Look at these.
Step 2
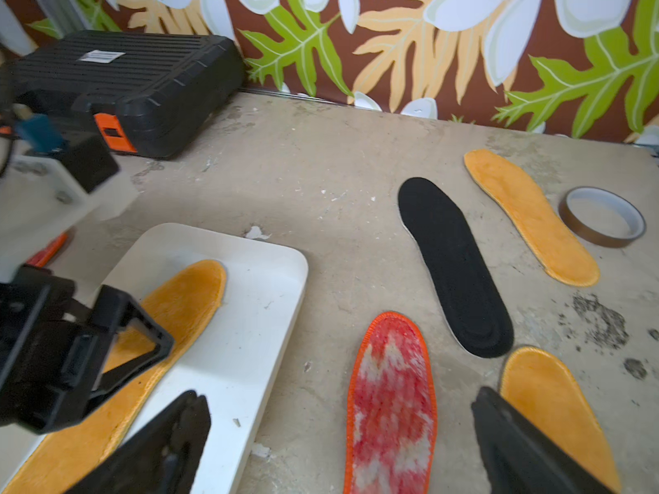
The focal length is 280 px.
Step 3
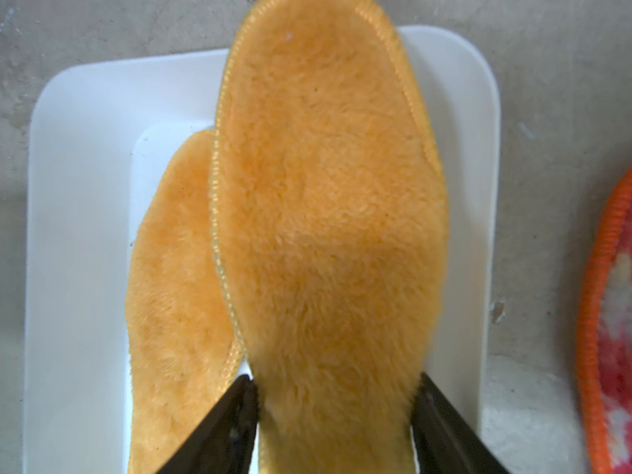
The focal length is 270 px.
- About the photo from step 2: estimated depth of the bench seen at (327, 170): 42 centimeters
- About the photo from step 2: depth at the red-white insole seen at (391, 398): 23 centimeters
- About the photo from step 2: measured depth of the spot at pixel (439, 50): 45 centimeters
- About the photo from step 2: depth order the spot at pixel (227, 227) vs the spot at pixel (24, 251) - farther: The spot at pixel (227, 227)
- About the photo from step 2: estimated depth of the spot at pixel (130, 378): 18 centimeters
